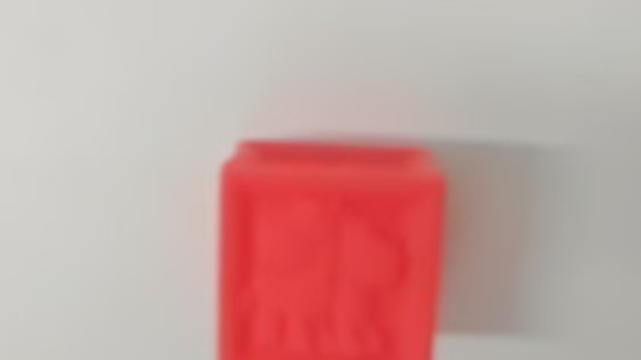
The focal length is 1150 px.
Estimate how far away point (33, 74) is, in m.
0.315
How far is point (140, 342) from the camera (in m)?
0.336
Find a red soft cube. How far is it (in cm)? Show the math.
Position in the image: (331, 228)
Edge pixels: (223, 260), (439, 269)
Size in pixels = √((439 − 223)² + (269 − 260)²) = 216 px
Actual size ≈ 5.2 cm
Depth = focal length × actual size ÷ size in pixels = 1150 × 5.2 ÷ 216 = 27.7 cm
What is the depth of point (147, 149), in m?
0.320
